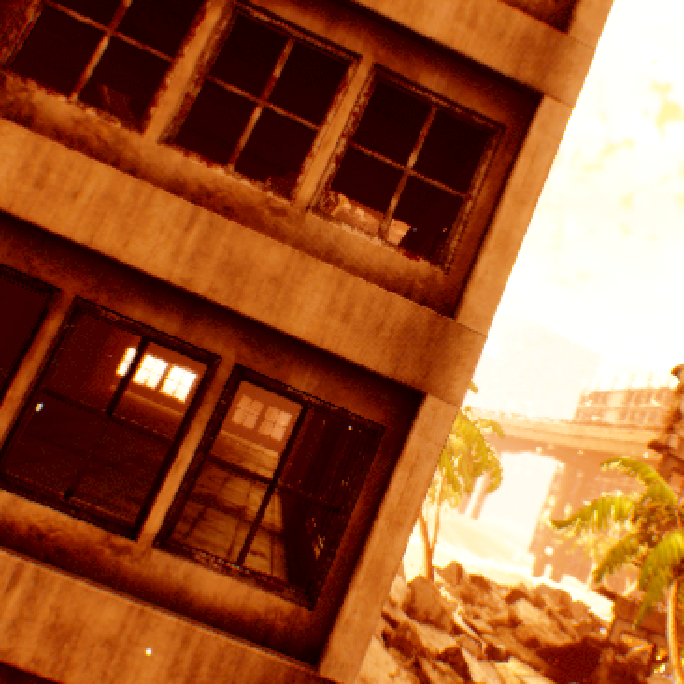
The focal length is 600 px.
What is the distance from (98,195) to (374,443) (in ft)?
10.0

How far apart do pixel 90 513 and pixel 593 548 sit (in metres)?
76.8

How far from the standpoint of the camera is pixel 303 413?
509 centimetres

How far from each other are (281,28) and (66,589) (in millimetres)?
5001

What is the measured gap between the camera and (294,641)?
4.81m

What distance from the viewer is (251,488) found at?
1346cm

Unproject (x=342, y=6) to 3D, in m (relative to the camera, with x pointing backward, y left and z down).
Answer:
(-5.45, -0.02, -3.09)

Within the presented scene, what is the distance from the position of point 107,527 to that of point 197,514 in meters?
4.05

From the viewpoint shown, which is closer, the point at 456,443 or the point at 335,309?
the point at 335,309

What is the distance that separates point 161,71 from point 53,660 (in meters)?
7.67

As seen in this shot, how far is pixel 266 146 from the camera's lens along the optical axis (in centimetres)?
984

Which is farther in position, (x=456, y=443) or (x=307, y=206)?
(x=456, y=443)

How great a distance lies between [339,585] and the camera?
16.0 feet

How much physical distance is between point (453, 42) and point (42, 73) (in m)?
8.32

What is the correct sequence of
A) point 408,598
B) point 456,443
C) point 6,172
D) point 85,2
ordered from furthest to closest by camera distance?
point 456,443, point 408,598, point 85,2, point 6,172

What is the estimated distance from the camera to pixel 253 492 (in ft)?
42.7

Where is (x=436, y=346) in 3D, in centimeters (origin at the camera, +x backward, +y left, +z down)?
(-507, -81, 4)

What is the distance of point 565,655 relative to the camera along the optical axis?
2308 cm

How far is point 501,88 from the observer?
5555mm

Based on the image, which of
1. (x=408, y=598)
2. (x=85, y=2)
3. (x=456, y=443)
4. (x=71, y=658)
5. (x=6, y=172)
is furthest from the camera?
(x=456, y=443)

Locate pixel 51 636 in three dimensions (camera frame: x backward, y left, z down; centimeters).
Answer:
(-451, 212, 215)

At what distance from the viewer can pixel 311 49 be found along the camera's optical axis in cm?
548

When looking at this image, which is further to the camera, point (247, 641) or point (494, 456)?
point (494, 456)
